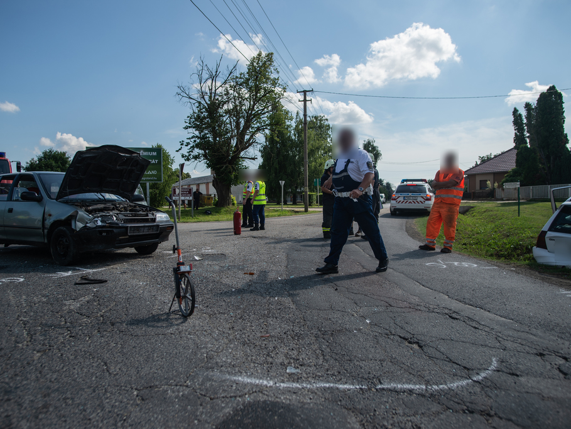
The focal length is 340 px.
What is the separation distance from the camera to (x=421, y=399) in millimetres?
2113

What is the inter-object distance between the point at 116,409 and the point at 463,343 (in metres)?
2.62

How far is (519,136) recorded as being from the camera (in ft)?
163

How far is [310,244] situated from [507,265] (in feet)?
12.7

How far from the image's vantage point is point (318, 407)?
200 cm

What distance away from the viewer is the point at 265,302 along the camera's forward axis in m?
3.89

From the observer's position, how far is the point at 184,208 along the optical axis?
27858 mm

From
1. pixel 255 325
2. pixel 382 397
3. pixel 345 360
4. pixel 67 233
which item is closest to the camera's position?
pixel 382 397

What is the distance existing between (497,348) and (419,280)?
2.19 meters

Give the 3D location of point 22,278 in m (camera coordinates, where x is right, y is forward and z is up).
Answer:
(-3.82, 4.80, -0.92)

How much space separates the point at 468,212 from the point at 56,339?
17.4m

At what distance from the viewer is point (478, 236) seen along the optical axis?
29.3 ft

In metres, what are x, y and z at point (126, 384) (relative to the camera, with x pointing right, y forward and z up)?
(-1.04, 2.20, -1.11)

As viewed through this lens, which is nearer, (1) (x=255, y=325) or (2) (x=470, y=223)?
(1) (x=255, y=325)

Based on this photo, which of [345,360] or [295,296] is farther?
[295,296]

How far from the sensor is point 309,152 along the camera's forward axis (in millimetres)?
43605

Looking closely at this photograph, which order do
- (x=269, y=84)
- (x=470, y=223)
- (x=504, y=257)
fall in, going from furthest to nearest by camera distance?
(x=269, y=84)
(x=470, y=223)
(x=504, y=257)

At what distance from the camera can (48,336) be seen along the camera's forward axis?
9.46ft

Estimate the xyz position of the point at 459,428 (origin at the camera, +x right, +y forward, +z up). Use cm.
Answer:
(93, 187, -114)

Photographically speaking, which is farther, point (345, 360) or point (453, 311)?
point (453, 311)

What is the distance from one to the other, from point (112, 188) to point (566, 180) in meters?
35.9

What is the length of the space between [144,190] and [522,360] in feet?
84.0

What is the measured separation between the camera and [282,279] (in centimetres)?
491
